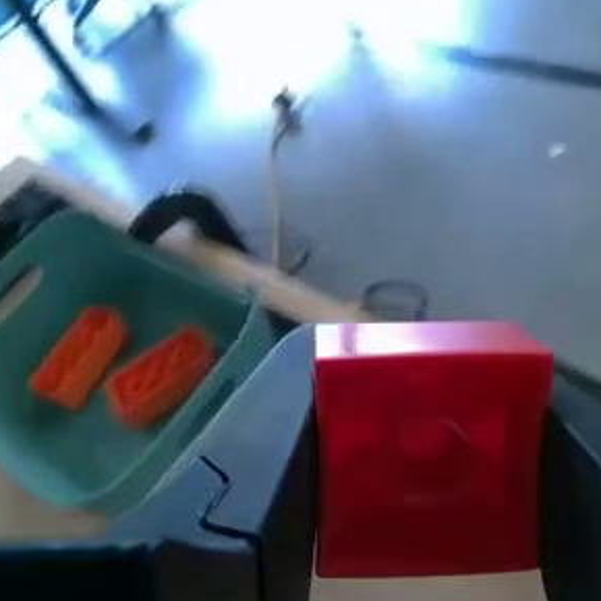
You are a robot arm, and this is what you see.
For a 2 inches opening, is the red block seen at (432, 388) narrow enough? yes
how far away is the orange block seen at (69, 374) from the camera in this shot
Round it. roughly 17 inches
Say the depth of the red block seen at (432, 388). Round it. roughly 3 inches
